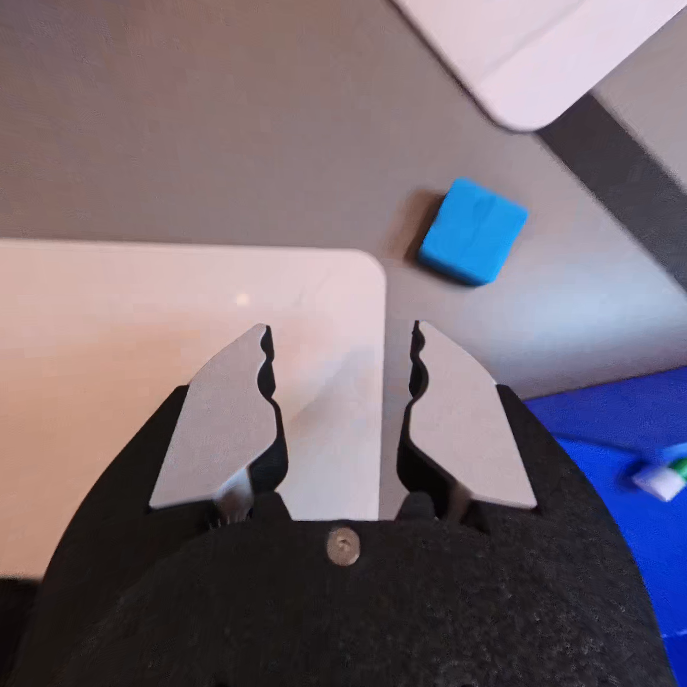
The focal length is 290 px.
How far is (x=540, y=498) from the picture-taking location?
0.060 metres

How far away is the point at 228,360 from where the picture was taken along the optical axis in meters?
0.100

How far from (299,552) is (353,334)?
0.494 ft

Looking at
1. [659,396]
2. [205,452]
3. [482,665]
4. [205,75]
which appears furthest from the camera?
[205,75]

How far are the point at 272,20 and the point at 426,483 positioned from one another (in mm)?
275

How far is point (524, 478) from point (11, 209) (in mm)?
306

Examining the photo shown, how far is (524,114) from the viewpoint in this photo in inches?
7.29

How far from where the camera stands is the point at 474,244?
171 millimetres

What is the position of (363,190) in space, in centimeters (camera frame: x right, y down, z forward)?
(1.3, -10.1, 19.0)

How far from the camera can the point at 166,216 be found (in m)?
0.189

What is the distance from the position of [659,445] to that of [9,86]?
0.385 metres

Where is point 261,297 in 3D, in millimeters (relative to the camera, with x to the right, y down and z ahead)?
(-54, -30, 191)

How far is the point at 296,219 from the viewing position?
0.623 ft

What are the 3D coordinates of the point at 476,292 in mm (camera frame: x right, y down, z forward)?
(89, -34, 193)

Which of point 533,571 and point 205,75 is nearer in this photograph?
point 533,571

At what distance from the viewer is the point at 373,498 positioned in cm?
19.8

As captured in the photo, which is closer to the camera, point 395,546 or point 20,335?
point 395,546

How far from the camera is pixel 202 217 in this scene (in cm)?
18.9

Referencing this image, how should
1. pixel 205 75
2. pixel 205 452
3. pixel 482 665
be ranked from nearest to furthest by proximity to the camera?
pixel 482 665 → pixel 205 452 → pixel 205 75

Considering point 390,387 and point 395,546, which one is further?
point 390,387

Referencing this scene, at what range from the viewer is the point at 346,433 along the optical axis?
0.641 feet

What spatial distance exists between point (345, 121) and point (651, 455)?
22.7 cm

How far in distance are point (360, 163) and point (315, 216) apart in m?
0.045
